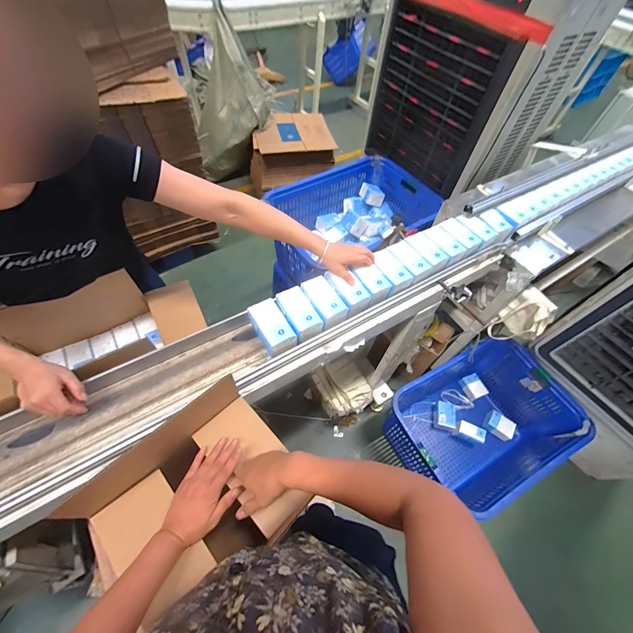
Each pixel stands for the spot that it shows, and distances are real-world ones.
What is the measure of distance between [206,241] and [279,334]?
5.089 ft

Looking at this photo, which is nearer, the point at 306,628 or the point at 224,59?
the point at 306,628

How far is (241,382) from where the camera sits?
0.69 meters

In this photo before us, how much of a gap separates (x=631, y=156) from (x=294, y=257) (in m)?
1.42

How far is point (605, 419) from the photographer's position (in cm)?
128.3

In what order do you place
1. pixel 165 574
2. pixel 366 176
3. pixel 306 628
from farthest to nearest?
pixel 366 176 > pixel 165 574 > pixel 306 628

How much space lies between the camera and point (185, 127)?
1.35 meters

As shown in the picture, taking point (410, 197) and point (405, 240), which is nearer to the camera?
point (405, 240)

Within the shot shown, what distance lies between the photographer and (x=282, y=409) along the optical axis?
1.57 metres

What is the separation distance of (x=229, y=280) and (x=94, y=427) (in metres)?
1.63

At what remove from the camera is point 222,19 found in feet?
6.61

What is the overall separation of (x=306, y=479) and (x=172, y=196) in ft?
1.95

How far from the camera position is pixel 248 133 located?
2.32 m

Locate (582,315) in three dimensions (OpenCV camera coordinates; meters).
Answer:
(1.002, -0.005, 1.145)

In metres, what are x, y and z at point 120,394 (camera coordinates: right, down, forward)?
(-0.435, 0.173, 0.677)

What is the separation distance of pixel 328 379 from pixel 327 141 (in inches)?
70.81

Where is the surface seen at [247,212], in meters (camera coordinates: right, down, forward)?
(-0.157, -0.237, 0.695)

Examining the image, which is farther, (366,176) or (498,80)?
(366,176)

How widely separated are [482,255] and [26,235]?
1125mm

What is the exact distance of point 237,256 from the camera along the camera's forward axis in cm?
213.6

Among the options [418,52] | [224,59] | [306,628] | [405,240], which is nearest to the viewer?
[306,628]

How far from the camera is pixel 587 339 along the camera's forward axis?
47.08 inches

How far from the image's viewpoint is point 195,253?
1999 millimetres
